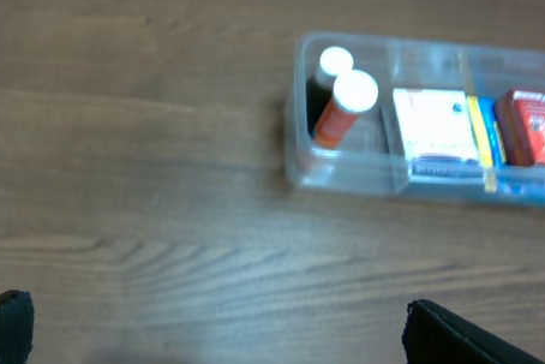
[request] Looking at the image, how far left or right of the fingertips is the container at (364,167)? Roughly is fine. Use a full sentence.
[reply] To line the gripper up with the container at (364,167), it needs to move 13 centimeters to the right.
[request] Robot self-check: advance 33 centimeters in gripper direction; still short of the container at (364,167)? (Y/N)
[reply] N
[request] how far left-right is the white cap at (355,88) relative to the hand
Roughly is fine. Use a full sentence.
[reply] The lateral shift required before the jaws line up with the white cap at (355,88) is 11 centimeters to the right.
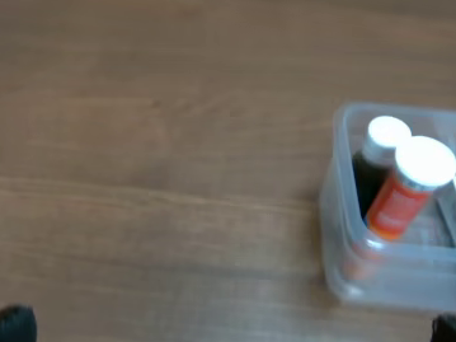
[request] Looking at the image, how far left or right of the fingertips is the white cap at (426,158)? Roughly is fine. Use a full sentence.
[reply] To line the gripper up with the white cap at (426,158), it needs to move 11 centimeters to the right.
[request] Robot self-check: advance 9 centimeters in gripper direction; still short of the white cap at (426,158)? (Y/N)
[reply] Y
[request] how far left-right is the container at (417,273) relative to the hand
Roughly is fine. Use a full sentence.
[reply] The lateral shift required before the jaws line up with the container at (417,273) is 12 centimeters to the right.
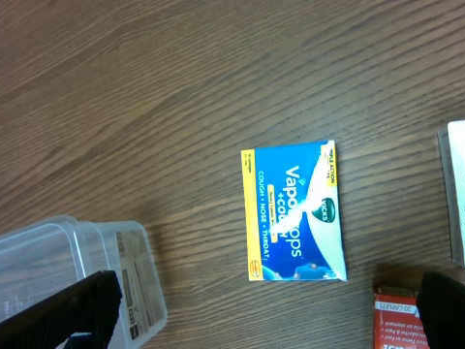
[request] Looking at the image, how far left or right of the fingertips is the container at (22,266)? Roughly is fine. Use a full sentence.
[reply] To line the gripper up with the container at (22,266), it needs to move 29 centimeters to the left.
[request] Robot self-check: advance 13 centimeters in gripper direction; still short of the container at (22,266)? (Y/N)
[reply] Y
